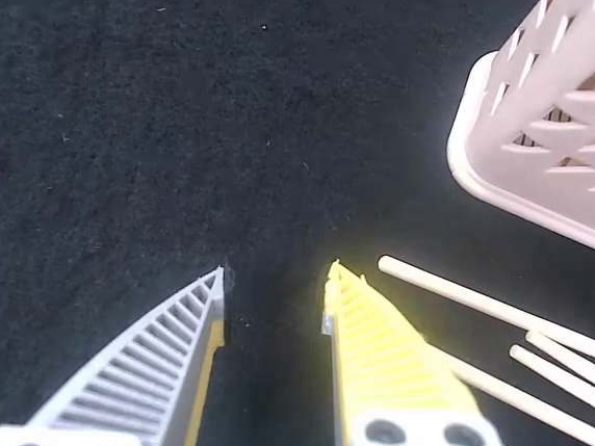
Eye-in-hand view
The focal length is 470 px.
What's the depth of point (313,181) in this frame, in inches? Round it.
7
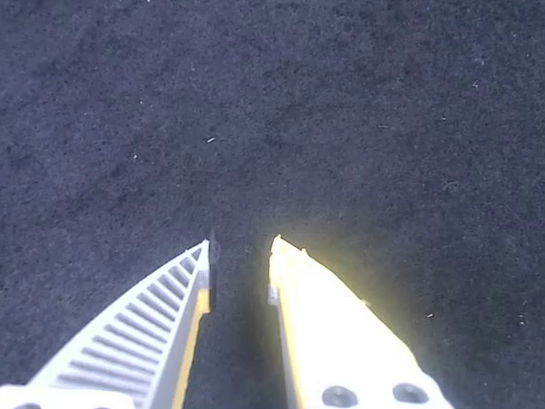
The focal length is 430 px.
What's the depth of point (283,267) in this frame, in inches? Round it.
5
